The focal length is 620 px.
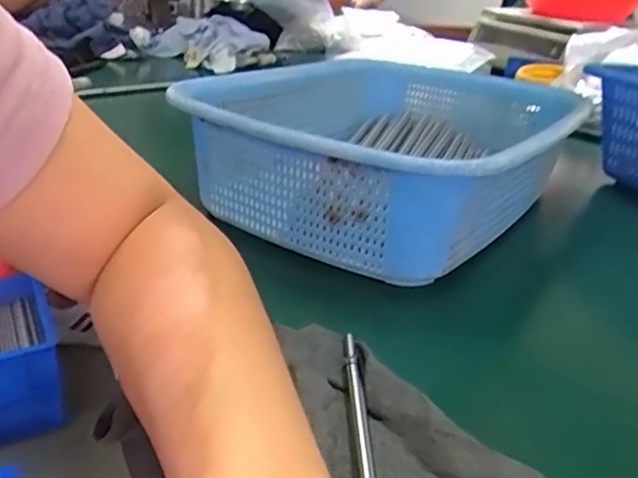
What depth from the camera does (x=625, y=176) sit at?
583 millimetres

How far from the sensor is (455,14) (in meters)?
1.14

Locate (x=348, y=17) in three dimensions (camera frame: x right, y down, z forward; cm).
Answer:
(5.4, -41.2, 115.4)

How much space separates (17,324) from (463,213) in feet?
3.81

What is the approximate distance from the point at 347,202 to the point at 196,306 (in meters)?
0.14

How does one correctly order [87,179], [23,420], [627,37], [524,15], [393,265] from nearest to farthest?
1. [87,179]
2. [393,265]
3. [627,37]
4. [524,15]
5. [23,420]

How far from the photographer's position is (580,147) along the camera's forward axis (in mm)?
735

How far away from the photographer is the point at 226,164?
403 mm

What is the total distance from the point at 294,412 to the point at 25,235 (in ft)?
0.46

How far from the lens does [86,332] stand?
136.9cm

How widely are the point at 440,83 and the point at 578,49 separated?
295 mm

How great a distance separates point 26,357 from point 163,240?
961 mm

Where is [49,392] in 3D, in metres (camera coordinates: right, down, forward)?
(-0.492, 0.280, 1.135)

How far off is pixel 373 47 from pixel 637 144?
645 mm

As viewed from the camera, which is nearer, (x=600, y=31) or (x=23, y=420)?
(x=600, y=31)

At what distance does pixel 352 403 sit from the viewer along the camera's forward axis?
27.1cm

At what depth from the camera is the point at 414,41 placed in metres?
1.06

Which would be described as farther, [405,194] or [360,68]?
[360,68]

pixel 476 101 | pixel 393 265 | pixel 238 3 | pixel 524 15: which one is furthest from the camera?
pixel 238 3

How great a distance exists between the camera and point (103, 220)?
269mm

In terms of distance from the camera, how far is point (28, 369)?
1099 mm

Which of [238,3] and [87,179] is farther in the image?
[238,3]

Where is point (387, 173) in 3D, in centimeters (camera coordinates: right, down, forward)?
(3.6, -3.5, 32.7)
